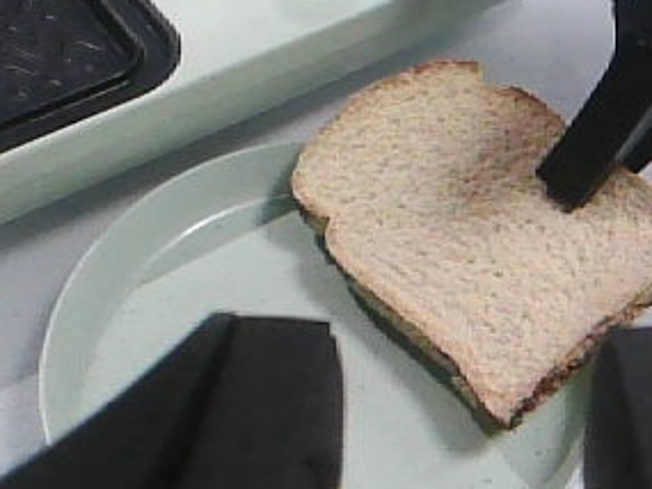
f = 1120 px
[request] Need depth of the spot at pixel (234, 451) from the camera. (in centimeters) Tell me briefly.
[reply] The spot at pixel (234, 451) sits 9.4 cm from the camera.
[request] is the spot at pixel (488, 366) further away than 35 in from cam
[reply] no
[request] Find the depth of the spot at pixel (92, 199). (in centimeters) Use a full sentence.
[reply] Measured from the camera, the spot at pixel (92, 199) is 45.3 cm away.
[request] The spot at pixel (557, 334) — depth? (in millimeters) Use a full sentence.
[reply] From where the picture was taken, the spot at pixel (557, 334) is about 383 mm away.
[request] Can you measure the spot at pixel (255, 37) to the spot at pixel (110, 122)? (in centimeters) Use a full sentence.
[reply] Measured in 3D, the distance from the spot at pixel (255, 37) to the spot at pixel (110, 122) is 6.2 cm.
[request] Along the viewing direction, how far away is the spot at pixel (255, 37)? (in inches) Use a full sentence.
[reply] Measured from the camera, the spot at pixel (255, 37) is 16.7 in away.
